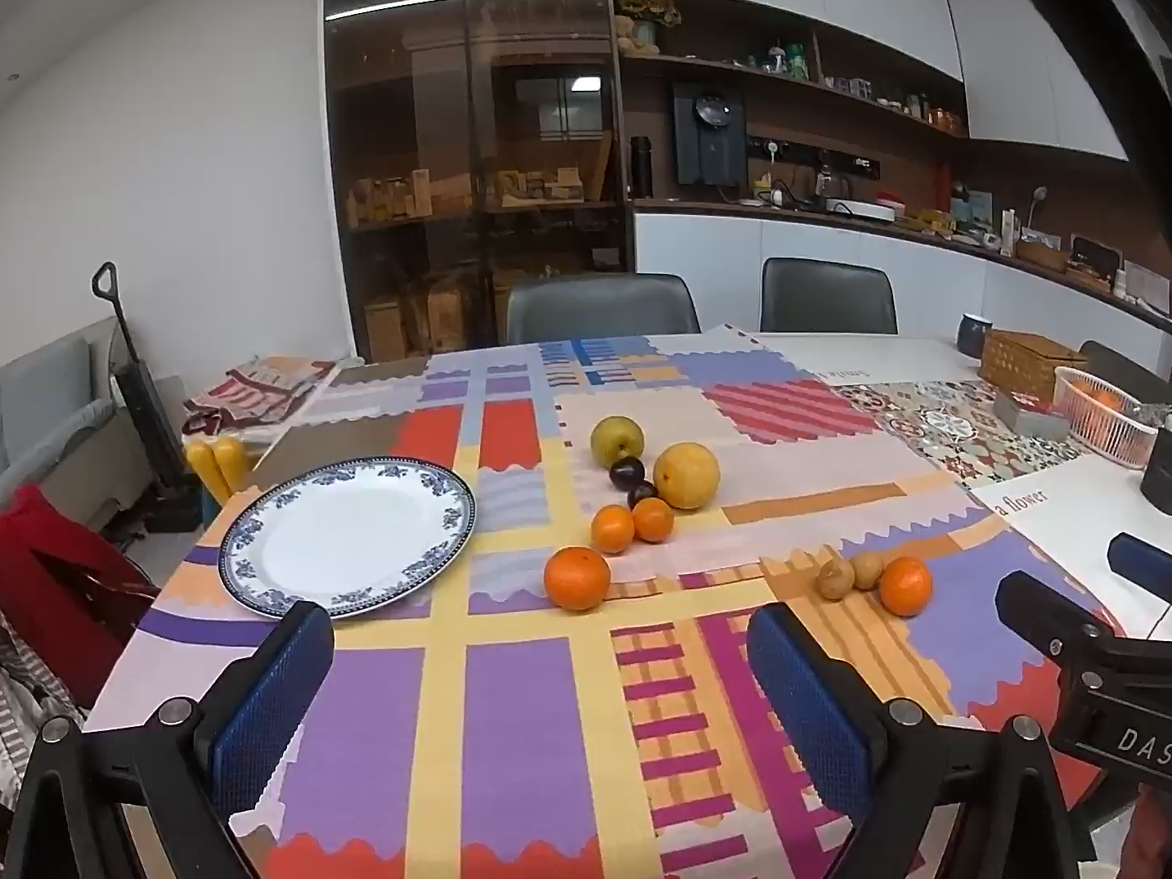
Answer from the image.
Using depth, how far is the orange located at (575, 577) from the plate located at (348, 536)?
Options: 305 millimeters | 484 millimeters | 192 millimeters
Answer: 192 millimeters
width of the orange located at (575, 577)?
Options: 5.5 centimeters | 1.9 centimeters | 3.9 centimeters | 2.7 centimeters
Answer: 3.9 centimeters
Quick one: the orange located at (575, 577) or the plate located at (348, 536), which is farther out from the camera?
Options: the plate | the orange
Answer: the plate
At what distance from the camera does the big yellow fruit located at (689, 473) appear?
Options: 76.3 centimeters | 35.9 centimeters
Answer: 35.9 centimeters
